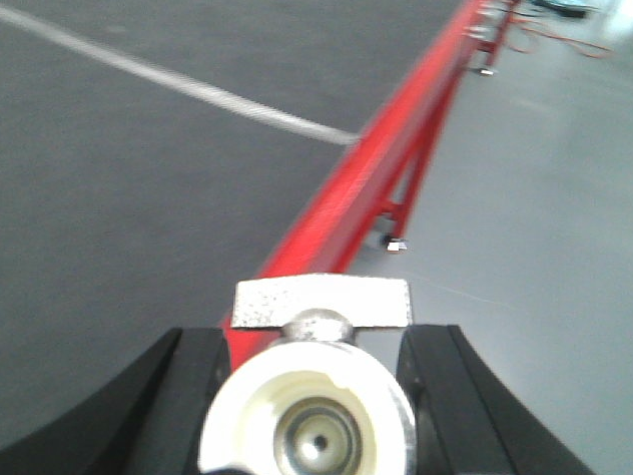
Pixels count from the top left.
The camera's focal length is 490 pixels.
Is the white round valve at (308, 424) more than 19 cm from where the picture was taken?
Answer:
No.
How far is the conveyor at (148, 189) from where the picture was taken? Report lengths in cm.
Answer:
~49.5 cm.
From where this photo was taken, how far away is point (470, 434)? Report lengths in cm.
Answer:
~7.8 cm.
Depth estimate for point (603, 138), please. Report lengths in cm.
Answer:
~259.2 cm.
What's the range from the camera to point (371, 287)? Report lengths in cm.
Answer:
~12.9 cm.
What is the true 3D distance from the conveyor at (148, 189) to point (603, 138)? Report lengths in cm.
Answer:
~270.9 cm.
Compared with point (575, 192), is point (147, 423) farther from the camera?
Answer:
No.
